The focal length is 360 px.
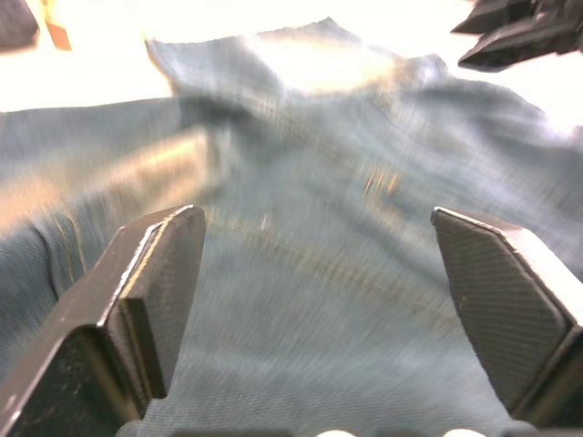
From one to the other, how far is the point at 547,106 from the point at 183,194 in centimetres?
31.7

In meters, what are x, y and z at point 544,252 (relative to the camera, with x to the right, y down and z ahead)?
(0.044, 0.006, 0.062)

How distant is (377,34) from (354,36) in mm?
32

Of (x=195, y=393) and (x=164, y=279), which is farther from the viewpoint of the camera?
(x=195, y=393)

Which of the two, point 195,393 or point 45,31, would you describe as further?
point 45,31

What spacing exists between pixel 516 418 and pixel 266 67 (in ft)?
1.116

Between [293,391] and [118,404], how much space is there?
3.88 inches

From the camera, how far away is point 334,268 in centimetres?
18.7

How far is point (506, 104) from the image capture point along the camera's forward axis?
31.2 cm

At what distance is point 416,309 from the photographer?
0.172 meters

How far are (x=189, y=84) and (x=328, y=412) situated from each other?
0.287 metres

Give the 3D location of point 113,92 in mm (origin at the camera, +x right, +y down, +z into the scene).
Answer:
(-154, -108, 308)

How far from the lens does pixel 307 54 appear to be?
0.379 meters

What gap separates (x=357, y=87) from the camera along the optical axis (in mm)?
326

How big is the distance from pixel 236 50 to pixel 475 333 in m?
0.371

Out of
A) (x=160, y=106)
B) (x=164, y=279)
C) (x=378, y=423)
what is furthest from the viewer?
(x=160, y=106)

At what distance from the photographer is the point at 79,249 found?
17.8 centimetres

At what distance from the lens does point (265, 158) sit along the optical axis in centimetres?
24.4

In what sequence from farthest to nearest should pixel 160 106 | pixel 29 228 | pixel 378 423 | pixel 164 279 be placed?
1. pixel 160 106
2. pixel 29 228
3. pixel 378 423
4. pixel 164 279

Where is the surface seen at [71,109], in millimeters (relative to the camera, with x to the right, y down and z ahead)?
(-168, -83, 273)

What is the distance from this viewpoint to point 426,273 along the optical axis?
188 mm

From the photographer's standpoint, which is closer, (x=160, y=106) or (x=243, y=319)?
(x=243, y=319)

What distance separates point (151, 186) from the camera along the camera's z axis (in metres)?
0.217
